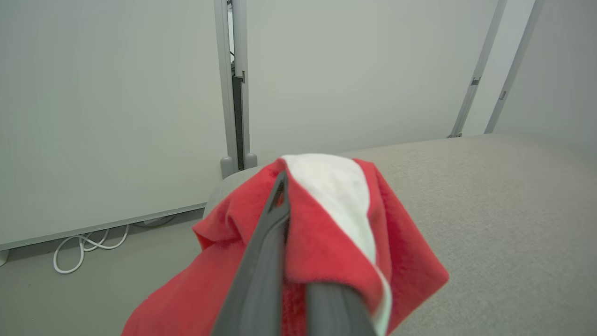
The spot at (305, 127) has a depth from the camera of 0.810 metres.
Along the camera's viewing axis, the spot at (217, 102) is 0.648 metres out.
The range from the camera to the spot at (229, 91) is 0.649 metres.
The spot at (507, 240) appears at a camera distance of 0.287 metres.
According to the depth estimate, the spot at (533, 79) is 0.895 metres from the camera.
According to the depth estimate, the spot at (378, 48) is 0.783 metres from the camera.
